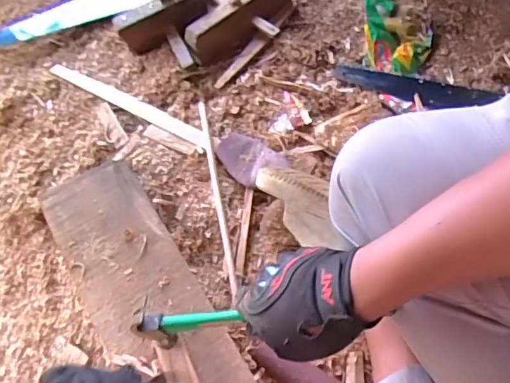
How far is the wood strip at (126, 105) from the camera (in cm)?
72.7
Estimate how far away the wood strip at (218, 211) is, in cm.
66.1
